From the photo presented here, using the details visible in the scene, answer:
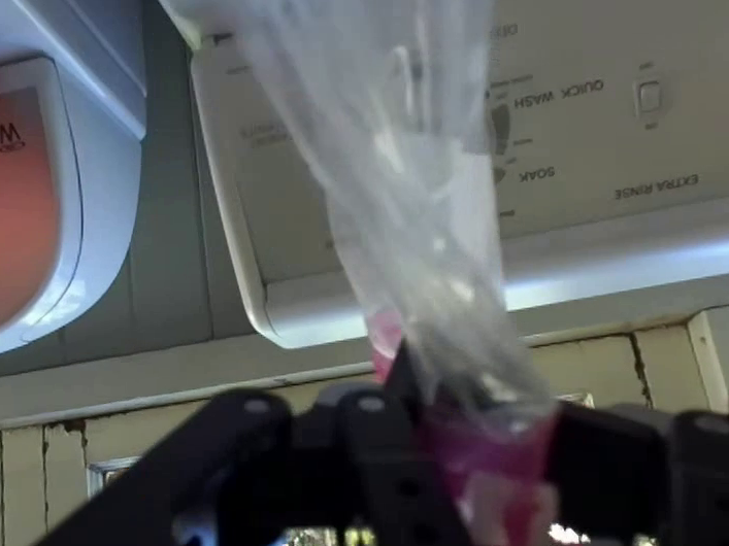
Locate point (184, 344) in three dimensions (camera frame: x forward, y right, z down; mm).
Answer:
(745, -182, 72)

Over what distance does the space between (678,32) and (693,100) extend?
0.04 metres

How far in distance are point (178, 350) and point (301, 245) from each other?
0.30 m

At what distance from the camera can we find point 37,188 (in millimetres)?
465

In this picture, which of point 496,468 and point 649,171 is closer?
point 496,468

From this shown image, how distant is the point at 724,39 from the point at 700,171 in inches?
2.81

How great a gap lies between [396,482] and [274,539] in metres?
0.03

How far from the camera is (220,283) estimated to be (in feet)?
2.58

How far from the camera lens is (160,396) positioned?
0.72 m

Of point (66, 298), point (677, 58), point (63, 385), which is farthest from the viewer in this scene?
point (63, 385)

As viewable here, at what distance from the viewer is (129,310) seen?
790mm

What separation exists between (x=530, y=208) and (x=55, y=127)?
11.72 inches

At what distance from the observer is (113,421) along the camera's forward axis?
74.9cm

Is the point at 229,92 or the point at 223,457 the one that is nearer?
the point at 223,457

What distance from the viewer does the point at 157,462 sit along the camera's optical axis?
106 millimetres

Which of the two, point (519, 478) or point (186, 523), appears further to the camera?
point (519, 478)

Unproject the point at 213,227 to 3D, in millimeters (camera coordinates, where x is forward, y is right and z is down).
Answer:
(803, -163, -50)

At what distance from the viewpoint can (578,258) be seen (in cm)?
46.5

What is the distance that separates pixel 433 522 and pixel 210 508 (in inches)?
1.35

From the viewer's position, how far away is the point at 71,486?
0.74m

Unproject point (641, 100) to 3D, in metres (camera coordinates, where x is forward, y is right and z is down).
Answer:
(0.448, 0.153, -0.097)

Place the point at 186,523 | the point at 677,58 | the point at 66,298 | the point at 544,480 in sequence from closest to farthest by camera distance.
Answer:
the point at 186,523 < the point at 544,480 < the point at 677,58 < the point at 66,298

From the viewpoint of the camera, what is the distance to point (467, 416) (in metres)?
0.14
